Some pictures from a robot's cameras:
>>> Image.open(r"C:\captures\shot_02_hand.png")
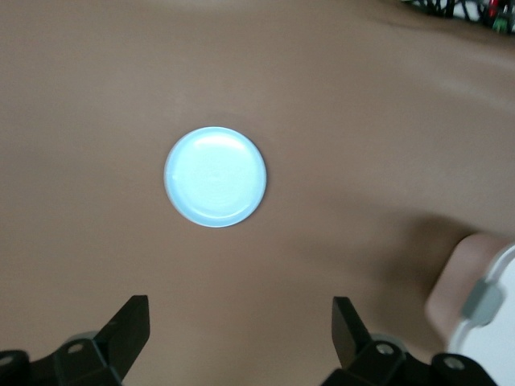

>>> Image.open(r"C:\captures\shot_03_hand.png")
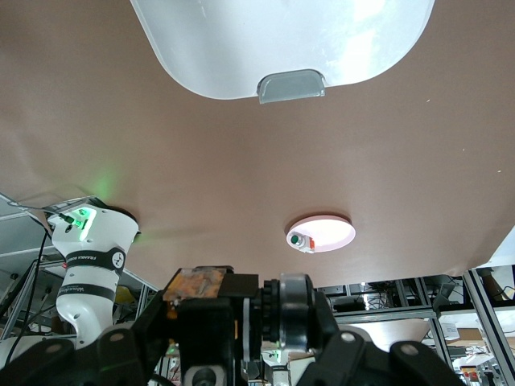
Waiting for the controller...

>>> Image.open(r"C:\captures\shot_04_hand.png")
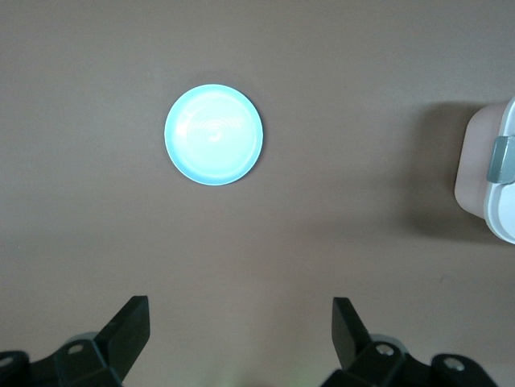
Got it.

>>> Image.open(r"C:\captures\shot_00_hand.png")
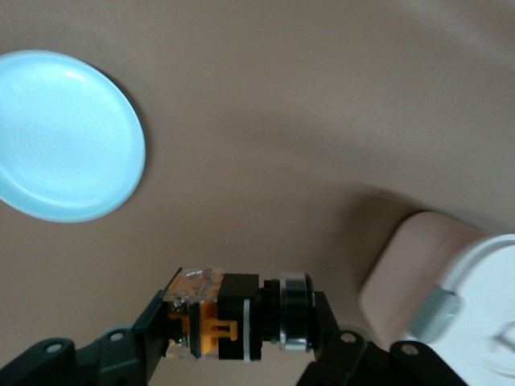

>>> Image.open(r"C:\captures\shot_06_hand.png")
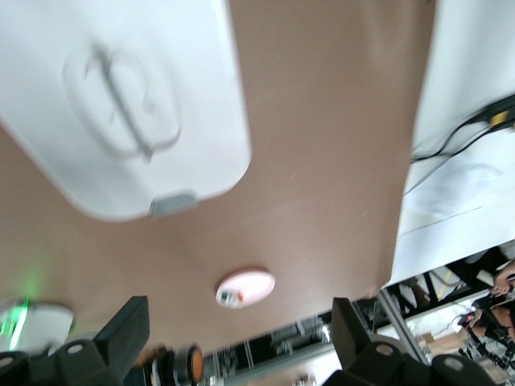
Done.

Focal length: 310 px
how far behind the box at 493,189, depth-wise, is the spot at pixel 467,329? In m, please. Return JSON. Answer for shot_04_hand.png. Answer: {"result_m": 0.194}
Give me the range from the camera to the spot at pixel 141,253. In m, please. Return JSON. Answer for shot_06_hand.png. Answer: {"result_m": 0.736}
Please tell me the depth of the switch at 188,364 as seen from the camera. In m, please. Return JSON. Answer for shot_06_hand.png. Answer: {"result_m": 0.301}
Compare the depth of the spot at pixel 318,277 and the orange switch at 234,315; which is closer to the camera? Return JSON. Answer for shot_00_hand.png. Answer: {"result": "orange switch at 234,315"}
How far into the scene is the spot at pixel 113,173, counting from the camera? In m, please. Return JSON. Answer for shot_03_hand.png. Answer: {"result_m": 0.643}
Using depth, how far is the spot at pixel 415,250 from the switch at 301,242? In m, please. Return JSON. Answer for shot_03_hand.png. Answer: {"result_m": 0.383}
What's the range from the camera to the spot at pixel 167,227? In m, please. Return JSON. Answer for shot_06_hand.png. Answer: {"result_m": 0.696}
